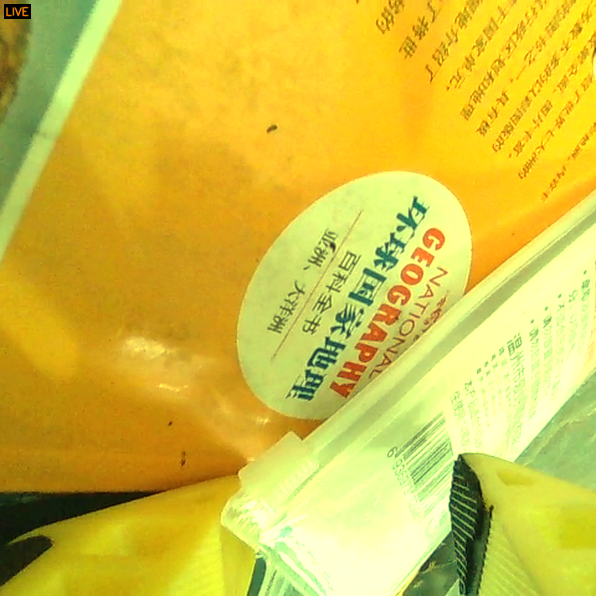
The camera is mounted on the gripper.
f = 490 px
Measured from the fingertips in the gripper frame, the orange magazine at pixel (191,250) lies 2.2 cm left, 5.0 cm up and 0.9 cm back.
